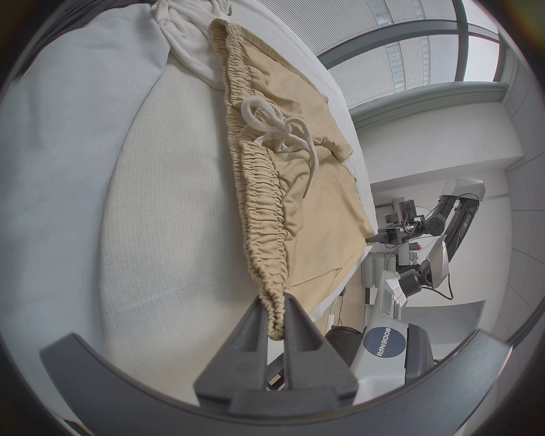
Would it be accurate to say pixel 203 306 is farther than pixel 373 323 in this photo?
No

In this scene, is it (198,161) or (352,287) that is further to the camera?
(352,287)

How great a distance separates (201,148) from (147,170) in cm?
4.9

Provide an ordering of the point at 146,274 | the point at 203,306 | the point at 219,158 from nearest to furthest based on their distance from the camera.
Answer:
the point at 146,274 → the point at 203,306 → the point at 219,158

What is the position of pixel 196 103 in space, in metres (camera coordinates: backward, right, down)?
(-0.108, -0.071, -0.109)

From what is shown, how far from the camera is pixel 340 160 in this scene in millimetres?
341

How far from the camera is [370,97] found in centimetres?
116.8

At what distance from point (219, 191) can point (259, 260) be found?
69 millimetres

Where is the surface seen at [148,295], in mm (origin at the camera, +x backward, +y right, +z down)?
(-68, -77, 49)

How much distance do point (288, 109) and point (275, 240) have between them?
0.540 ft

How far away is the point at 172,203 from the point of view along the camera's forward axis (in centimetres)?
9.0

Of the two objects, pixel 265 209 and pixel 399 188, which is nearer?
pixel 265 209

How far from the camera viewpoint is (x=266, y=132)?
0.117 meters

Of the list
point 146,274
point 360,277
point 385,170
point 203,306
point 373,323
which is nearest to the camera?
point 146,274

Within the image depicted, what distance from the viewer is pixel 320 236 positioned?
0.211 meters

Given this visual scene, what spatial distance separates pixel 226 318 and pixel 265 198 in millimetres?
102

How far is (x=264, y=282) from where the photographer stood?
0.078 m

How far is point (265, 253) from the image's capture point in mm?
87

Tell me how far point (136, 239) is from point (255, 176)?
89 millimetres

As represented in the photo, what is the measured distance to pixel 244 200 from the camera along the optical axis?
0.101 meters

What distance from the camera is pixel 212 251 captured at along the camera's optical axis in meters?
0.106

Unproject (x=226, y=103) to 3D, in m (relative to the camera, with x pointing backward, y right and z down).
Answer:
(-0.111, -0.042, -0.106)

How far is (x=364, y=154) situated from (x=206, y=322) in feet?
7.320
